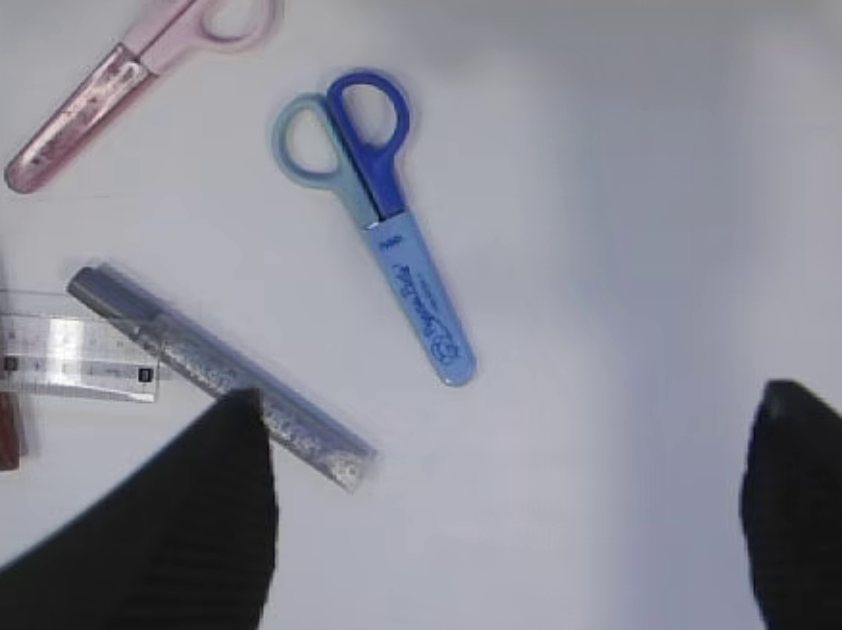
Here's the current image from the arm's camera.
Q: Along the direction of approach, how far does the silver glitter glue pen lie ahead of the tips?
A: 20.4 cm
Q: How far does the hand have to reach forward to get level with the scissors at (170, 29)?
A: 25.3 cm
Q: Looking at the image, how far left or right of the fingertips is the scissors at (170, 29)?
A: left by 11.9 cm
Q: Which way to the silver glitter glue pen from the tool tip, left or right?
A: left
